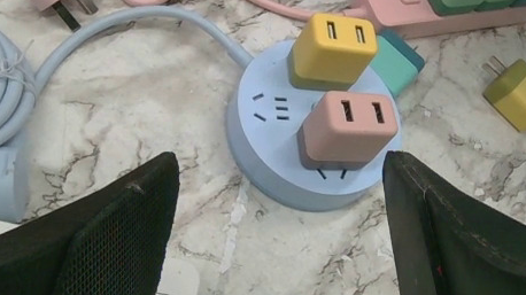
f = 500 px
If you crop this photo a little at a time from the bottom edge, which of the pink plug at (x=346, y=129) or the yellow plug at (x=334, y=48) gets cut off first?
The pink plug

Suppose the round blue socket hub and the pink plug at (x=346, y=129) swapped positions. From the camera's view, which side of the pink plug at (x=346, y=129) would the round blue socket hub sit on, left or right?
Right

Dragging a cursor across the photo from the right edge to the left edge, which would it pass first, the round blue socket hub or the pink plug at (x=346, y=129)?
The pink plug

